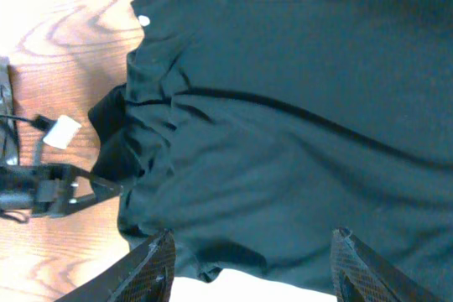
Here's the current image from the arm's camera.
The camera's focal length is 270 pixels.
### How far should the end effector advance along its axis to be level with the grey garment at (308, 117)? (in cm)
About 29.0 centimeters

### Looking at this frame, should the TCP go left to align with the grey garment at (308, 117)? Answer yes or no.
No

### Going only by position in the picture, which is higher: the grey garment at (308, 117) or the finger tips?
The grey garment at (308, 117)

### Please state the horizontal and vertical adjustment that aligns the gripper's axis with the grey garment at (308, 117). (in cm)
7.5 centimeters to the right / 4.5 centimeters down

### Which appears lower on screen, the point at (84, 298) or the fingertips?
The point at (84, 298)

